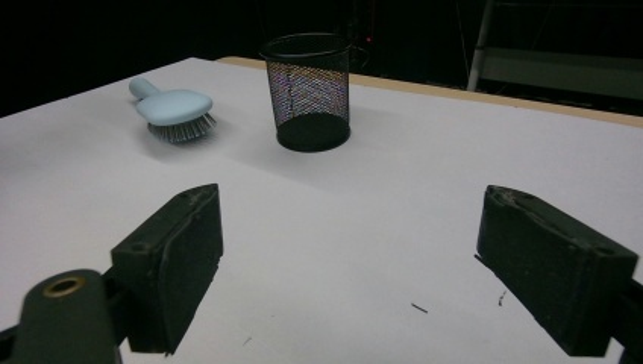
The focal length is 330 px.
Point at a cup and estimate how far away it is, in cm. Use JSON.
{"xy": [307, 56], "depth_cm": 28.2}
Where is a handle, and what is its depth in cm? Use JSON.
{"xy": [141, 88], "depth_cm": 46.1}
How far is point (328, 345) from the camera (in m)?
0.178
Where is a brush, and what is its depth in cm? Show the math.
Location: (173, 109)
Opposite edges: (136, 104), (214, 125)
Span in the image = sqrt((214 - 136)^2 + (125 - 104)^2) = 81 px
Real span ≈ 9.1 cm
Depth = focal length * real span / span in the image = 330 * 9.1 / 81 = 37.1 cm
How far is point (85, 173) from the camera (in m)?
0.332
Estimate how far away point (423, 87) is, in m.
0.527
